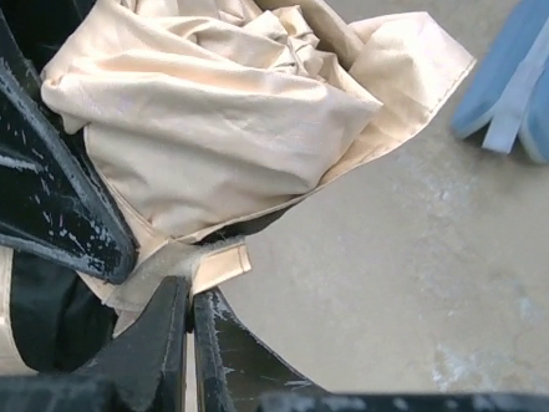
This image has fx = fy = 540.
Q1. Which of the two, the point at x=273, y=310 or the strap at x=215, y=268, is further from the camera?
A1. point at x=273, y=310

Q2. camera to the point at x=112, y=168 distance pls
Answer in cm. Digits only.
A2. 13.4

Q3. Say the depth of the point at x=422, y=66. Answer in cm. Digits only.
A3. 13.8

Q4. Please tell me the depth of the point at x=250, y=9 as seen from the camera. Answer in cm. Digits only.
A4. 13.3

